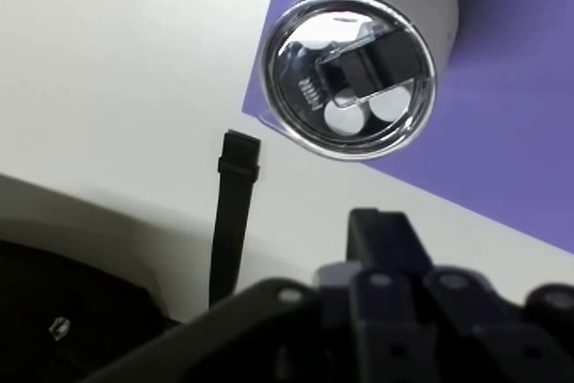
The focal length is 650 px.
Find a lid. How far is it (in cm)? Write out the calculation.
Location: (349, 83)
Edge pixels: (262, 76), (434, 76)
Size in the image = 434 - 262 = 172 px
True size ≈ 8.5 cm
Distance = focal length · true size / size in the image = 650 · 8.5 / 172 = 32.1 cm
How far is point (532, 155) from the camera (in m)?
0.402
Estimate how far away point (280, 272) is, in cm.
53.3
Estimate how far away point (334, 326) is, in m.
0.122
